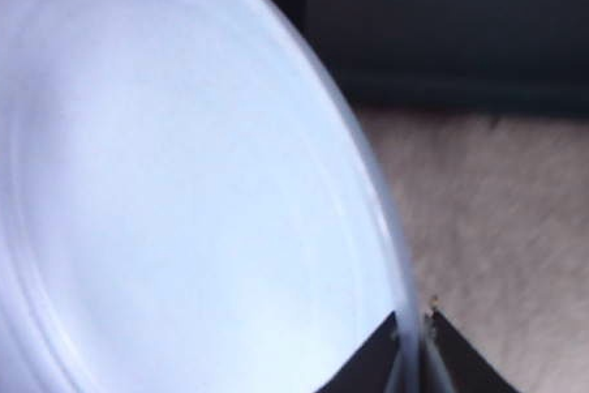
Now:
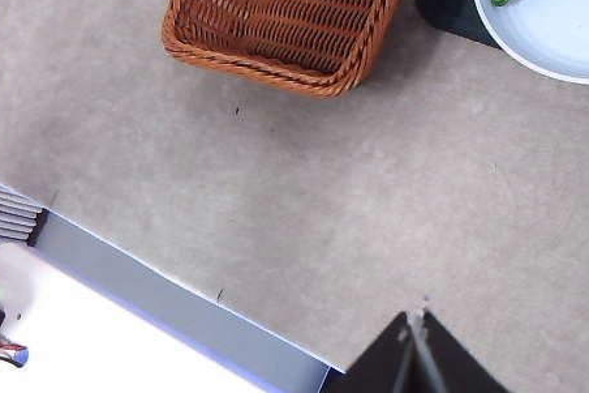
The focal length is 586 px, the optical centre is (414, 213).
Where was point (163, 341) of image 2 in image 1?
out of view
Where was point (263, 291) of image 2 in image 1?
out of view
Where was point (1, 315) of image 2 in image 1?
out of view
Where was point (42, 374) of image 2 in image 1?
out of view
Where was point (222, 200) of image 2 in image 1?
hidden
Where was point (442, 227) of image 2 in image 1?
hidden
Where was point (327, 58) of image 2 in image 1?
hidden
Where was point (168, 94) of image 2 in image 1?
out of view
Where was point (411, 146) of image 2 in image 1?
hidden
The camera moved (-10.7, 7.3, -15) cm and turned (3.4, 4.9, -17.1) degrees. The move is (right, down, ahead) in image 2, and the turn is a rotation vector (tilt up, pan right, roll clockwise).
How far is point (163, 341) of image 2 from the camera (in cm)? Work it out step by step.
Same point in image 1: out of view, so can't triangulate
Depth ≈ 49.0 cm
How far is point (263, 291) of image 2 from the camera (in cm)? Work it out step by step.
Same point in image 1: out of view, so can't triangulate
Depth ≈ 46.3 cm
